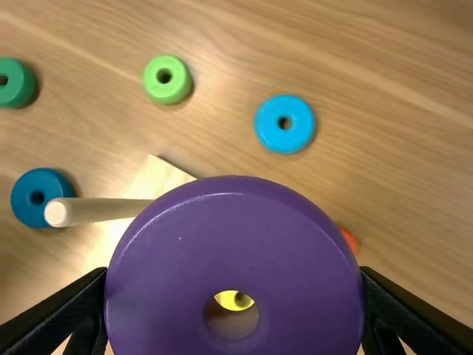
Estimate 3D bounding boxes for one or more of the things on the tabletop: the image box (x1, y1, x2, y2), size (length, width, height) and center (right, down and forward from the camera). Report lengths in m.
- light green ring: [143, 55, 192, 105]; [0.053, 0.049, 0.020]; [-0.074, -0.106, 0.317] m

